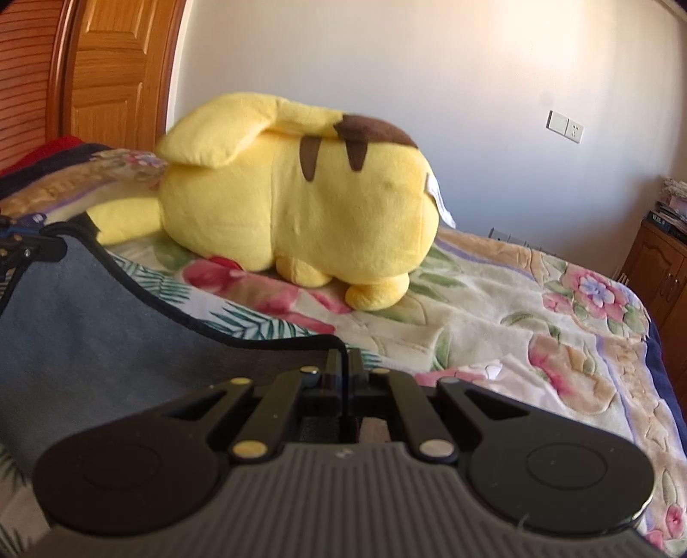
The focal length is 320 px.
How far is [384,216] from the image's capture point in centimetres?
33.4

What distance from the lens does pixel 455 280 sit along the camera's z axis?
0.48 m

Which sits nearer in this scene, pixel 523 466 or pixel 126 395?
pixel 523 466

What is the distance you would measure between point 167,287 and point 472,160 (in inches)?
49.27

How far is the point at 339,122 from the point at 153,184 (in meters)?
0.46

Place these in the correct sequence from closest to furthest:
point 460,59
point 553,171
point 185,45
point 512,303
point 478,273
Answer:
point 512,303
point 478,273
point 460,59
point 553,171
point 185,45

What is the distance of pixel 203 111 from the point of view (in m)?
0.33

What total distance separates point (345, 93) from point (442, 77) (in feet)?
1.38

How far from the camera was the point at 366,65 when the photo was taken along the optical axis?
110.9cm

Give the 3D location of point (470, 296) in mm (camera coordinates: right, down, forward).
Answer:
(187, 22, 451)

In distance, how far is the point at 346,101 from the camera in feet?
3.97

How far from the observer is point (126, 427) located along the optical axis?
55 mm

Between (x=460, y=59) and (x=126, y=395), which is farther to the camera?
(x=460, y=59)

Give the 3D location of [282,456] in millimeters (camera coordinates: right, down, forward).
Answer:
(-12, 34, 54)

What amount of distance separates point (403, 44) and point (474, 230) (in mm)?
871

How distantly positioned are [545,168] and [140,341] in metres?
1.45

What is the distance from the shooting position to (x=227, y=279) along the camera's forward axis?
362 millimetres

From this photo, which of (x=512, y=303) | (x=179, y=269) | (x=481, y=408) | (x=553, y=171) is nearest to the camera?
(x=481, y=408)

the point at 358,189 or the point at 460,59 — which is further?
the point at 460,59

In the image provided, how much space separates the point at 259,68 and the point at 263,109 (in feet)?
3.97

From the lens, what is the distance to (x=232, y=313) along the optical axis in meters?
0.29

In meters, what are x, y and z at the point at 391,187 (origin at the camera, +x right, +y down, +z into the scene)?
(0.049, -0.102, 0.330)

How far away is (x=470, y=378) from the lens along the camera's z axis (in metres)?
0.20
